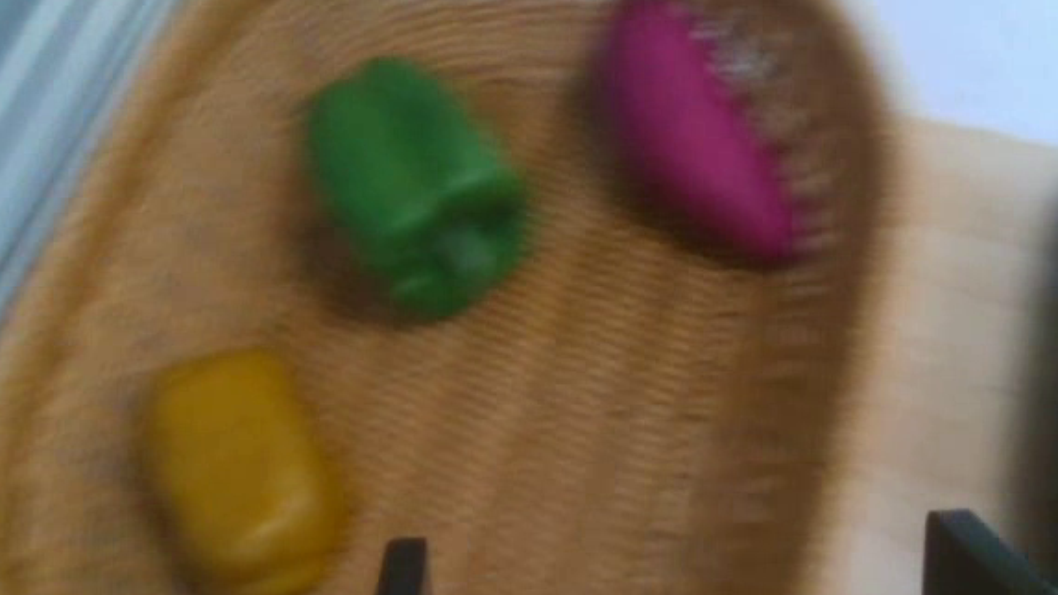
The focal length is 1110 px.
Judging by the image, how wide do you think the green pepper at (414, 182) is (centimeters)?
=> Approx. 6 cm.
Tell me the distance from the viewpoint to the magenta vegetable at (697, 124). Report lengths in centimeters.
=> Approx. 39 cm.
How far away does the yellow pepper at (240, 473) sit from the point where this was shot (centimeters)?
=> Approx. 36 cm.
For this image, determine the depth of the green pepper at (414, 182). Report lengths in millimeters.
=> Approx. 365 mm.
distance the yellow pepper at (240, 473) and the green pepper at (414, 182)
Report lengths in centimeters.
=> Approx. 11 cm.
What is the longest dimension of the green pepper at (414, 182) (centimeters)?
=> Approx. 9 cm.
